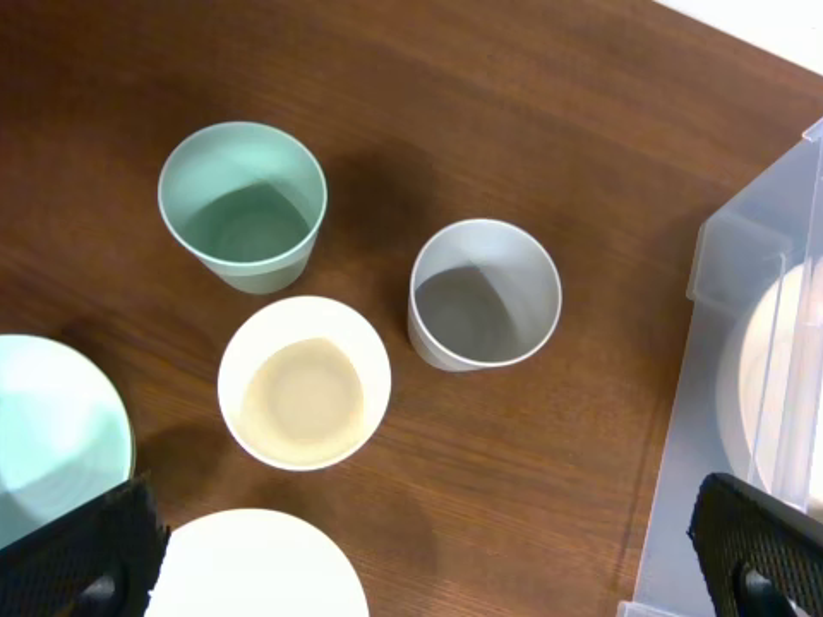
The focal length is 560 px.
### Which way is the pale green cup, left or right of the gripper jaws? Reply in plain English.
Aligning the TCP with the pale green cup requires a shift to the left.

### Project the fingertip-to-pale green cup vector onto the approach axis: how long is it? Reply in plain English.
In the pointing direction, the distance still to close between the jaws and the pale green cup is 24.3 cm.

